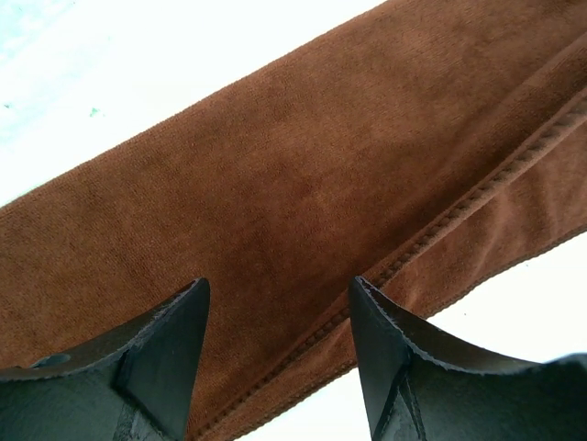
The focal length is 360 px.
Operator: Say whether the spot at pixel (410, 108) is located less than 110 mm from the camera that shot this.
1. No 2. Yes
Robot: 1
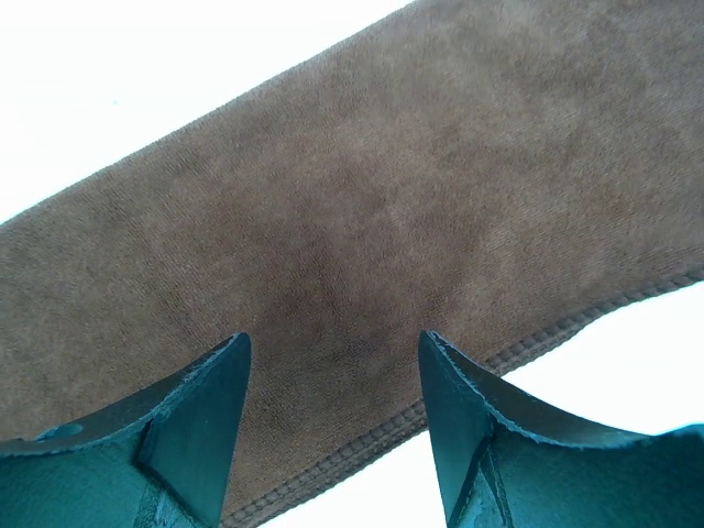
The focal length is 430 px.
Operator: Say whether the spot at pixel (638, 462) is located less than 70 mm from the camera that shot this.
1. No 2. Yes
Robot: 2
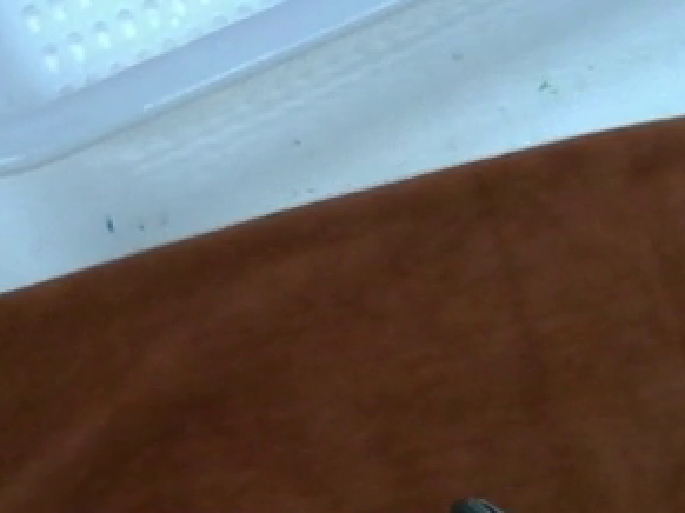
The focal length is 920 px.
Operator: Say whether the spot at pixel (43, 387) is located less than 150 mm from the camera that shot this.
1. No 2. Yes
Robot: 1
